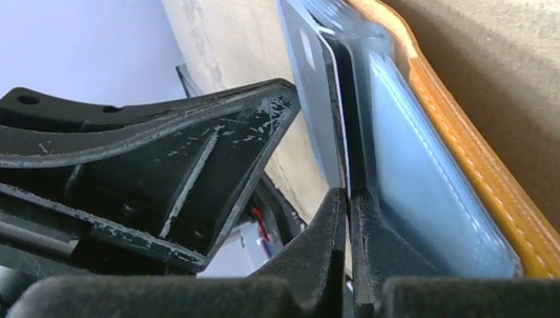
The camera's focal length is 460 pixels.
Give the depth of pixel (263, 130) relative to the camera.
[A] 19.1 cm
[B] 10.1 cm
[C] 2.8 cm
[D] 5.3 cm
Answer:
A
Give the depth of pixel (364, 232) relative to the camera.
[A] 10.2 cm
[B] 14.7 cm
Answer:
A
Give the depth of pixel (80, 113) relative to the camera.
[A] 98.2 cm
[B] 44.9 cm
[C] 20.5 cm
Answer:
C
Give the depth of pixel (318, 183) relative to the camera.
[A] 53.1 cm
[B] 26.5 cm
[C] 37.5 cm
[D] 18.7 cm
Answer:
B
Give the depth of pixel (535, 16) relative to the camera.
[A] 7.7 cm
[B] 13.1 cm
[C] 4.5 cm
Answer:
A
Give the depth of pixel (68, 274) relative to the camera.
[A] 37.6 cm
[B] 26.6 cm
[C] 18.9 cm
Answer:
C
